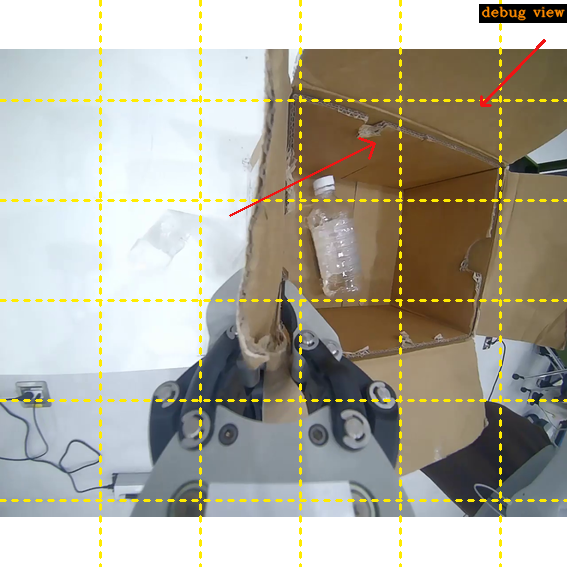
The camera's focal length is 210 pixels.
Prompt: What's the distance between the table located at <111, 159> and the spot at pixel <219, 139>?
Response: 13.9 centimeters

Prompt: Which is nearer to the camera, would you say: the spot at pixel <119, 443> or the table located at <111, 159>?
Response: the table located at <111, 159>

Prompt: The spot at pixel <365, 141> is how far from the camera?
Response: 20.5 centimeters

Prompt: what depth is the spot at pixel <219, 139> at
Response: 28.3 centimeters

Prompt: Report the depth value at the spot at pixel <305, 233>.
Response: 32.3 centimeters

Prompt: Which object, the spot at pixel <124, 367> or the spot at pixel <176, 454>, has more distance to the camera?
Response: the spot at pixel <124, 367>

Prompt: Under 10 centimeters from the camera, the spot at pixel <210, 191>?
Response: no

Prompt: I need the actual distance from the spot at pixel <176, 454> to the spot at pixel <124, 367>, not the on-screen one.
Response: 32.0 centimeters

